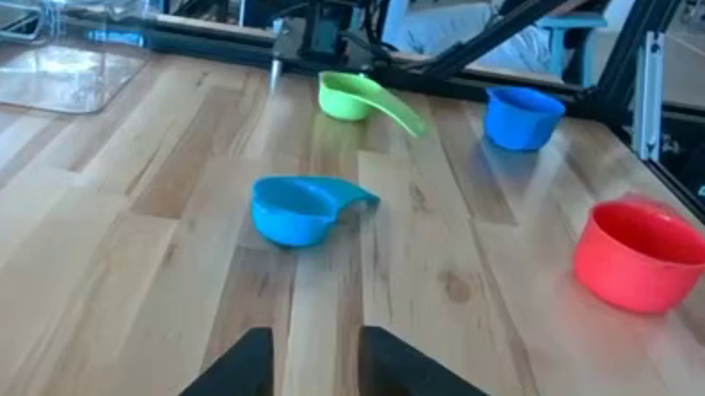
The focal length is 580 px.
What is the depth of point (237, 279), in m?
0.370
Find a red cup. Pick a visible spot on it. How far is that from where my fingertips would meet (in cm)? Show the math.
Where the fingertips would meet: pixel (323, 356), depth ≈ 11.0 cm
Red cup: pixel (624, 256), depth ≈ 37.1 cm
Ahead = object depth - fingertip depth = 37.1 - 11.0 = 26.1 cm
Right of the fingertips ≈ 22.0 cm
Down from the fingertips ≈ -1.8 cm
Distance = √(ahead² + right² + down²) = √(26.1² + 22.0² + (-1.8)²) = 34.2 cm
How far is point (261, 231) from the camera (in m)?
0.400
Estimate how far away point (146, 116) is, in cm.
56.1
